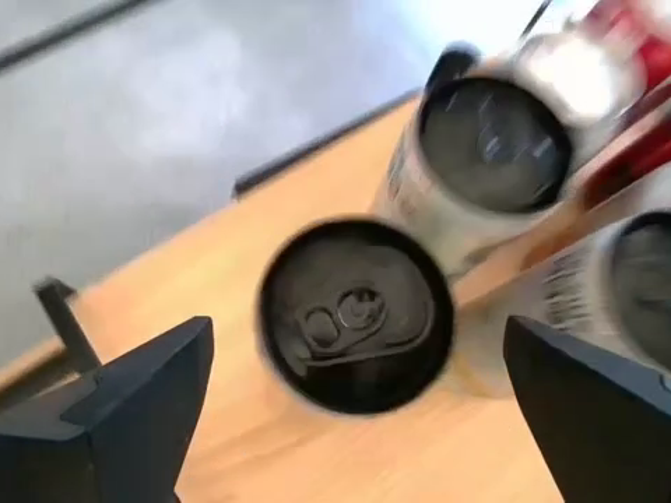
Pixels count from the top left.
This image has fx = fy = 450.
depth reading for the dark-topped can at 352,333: 12.0 cm.
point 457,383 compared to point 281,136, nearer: Point 457,383.
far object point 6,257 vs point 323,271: Point 6,257.
